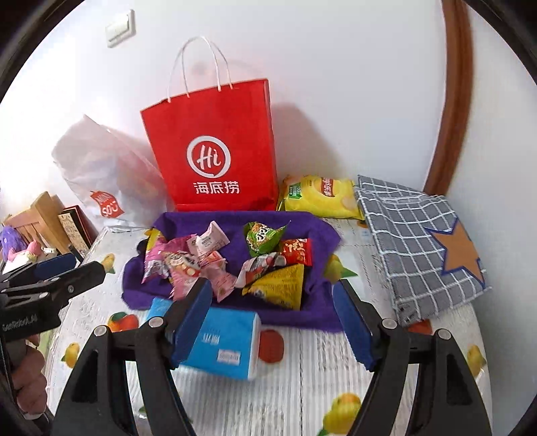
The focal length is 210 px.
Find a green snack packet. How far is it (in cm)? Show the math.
Position in the image: (261, 238)
Opposite edges: (246, 241), (285, 230)
Apparent size = √((285 − 246)² + (241 − 230)²) = 41 px
Real size ≈ 6.2 cm
Distance from the camera = focal length × real size / apparent size = 210 × 6.2 / 41 = 31.8 cm
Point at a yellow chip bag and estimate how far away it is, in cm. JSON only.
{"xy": [280, 288], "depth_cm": 27.3}
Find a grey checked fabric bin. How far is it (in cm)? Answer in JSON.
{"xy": [403, 218], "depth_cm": 38.7}
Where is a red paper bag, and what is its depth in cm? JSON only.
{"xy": [211, 140], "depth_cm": 31.1}
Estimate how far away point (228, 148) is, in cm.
32.1
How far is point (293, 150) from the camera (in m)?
0.453
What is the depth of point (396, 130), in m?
0.397
